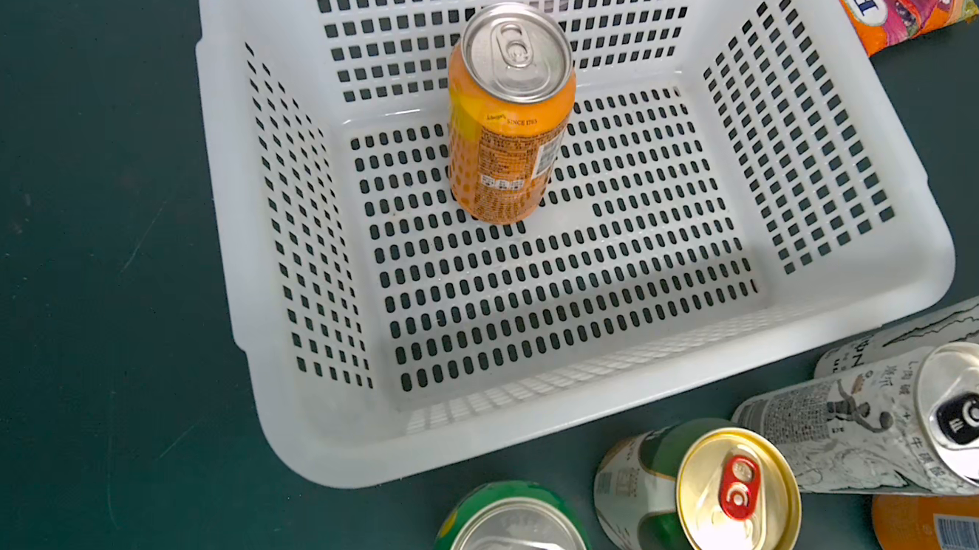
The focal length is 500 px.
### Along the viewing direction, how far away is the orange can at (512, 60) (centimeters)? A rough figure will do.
It's about 24cm away.

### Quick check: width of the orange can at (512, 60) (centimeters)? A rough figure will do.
6cm, roughly.

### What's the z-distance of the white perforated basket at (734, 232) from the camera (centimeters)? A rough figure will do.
Roughly 36cm from the viewpoint.

